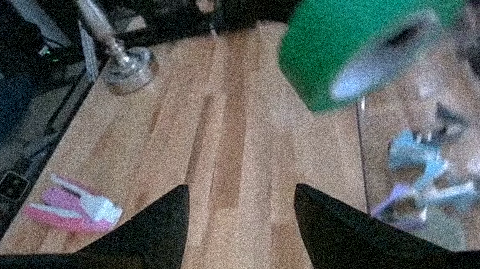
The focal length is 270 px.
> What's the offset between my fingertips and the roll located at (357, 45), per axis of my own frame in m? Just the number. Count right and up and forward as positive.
(+0.031, +0.057, -0.009)
